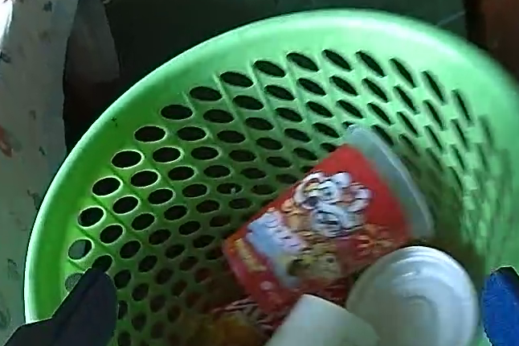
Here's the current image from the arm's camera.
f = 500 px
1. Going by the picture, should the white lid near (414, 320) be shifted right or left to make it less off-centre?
left
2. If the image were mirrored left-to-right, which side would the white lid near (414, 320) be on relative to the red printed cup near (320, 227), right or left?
left
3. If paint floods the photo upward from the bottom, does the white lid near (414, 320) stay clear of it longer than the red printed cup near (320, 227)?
no
